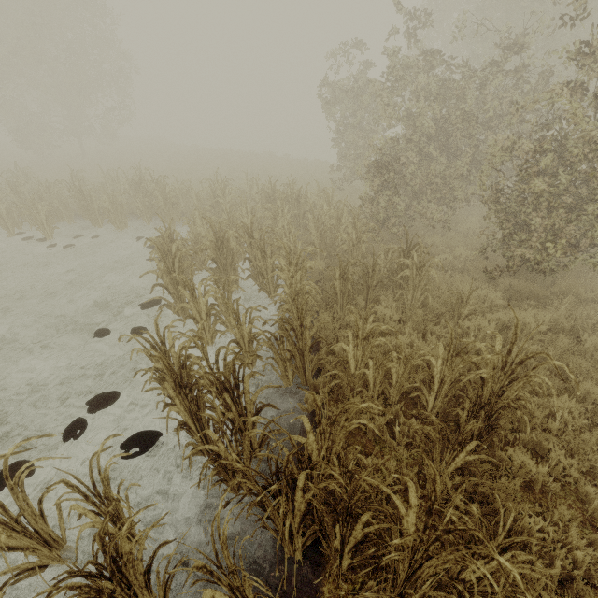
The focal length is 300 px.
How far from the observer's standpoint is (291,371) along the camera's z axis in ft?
16.5

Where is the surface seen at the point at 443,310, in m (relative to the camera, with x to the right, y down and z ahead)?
(3.03, 0.25, 6.28)

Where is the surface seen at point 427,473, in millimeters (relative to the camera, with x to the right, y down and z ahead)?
(1478, 2005, 3439)

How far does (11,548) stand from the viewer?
284 cm

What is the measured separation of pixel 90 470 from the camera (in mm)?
2793

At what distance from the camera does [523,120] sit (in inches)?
312

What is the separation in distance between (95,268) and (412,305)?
9.47 meters

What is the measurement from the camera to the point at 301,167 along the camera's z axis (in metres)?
21.2

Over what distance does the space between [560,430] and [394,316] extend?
2944 mm

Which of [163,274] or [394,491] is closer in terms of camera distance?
[394,491]

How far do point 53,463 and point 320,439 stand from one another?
4.19m

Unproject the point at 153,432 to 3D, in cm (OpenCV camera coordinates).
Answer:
(-216, 198, 445)

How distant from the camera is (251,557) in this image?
3273 mm

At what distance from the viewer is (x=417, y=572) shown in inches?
103

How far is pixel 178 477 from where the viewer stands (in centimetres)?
410

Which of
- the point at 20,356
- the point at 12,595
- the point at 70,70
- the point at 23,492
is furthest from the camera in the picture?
the point at 70,70

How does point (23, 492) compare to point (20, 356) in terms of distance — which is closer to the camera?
point (23, 492)

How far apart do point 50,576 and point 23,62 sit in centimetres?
2921

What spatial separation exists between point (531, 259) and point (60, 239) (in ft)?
49.4

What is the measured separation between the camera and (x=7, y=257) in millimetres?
10234

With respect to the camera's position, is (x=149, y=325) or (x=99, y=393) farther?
(x=149, y=325)

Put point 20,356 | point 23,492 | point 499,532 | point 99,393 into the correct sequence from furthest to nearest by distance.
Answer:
point 20,356
point 99,393
point 23,492
point 499,532

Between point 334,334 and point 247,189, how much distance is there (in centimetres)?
979
